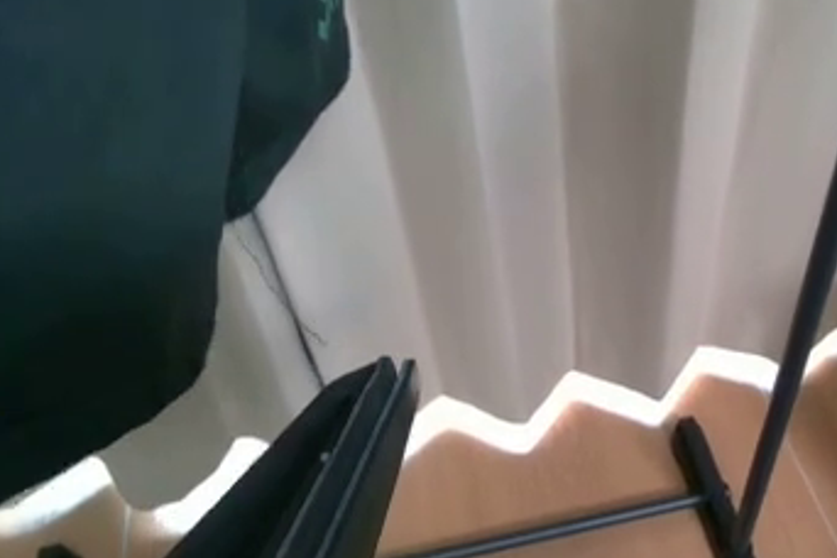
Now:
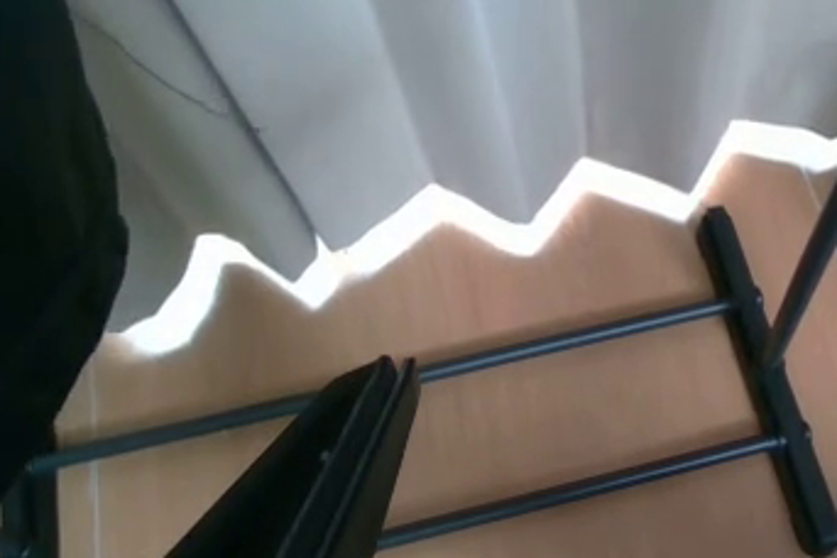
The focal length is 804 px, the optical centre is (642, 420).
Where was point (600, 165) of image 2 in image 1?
[586, 377]
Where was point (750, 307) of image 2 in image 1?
[719, 498]
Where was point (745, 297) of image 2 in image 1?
[714, 490]
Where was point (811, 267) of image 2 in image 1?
[767, 450]
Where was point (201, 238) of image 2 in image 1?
[238, 441]
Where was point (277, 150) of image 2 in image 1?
[322, 363]
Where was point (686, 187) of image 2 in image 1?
[658, 395]
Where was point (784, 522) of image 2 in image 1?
out of view
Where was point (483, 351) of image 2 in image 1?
[481, 540]
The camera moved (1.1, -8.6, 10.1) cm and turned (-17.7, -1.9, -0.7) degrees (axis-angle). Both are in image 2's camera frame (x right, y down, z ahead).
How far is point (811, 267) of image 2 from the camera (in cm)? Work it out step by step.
Same point in image 1: (767, 450)
Lens distortion: small
Corrected for the turn = (767, 450) rotated by (17.7, 1.9, 0.7) degrees = (801, 197)
Shift in y = 197 - 267 = -70 px
Pixels from centre = 197 - 420 = -223 px
Depth = (focal length * move down - pixels from centre * move ahead) / shift = (804 * (-8.6) - (-223) * 10.1) / (-70) = (-6914.4 - (-2252.3)) / (-70) = -4662.1 / (-70) = 66.6 cm
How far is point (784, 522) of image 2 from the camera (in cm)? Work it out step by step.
Same point in image 1: out of view, so can't triangulate
Depth: about 85.0 cm
